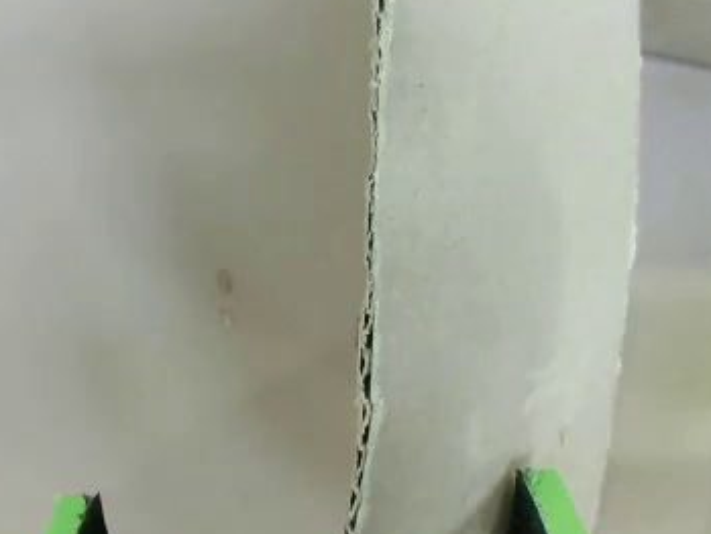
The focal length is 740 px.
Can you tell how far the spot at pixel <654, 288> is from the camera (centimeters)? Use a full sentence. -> The distance from the camera to the spot at pixel <654, 288> is 31 cm.
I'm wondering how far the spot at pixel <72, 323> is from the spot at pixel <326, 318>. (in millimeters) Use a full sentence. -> Taking depth into account, the spot at pixel <326, 318> and the spot at pixel <72, 323> are 101 mm apart.
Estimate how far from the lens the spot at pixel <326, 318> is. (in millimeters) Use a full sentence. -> Seen from the camera, the spot at pixel <326, 318> lies at a depth of 290 mm.
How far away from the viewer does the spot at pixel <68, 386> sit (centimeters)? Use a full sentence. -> The spot at pixel <68, 386> sits 28 cm from the camera.
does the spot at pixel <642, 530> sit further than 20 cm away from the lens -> yes
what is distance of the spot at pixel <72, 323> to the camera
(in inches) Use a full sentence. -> The camera sees the spot at pixel <72, 323> at a depth of 11 in.
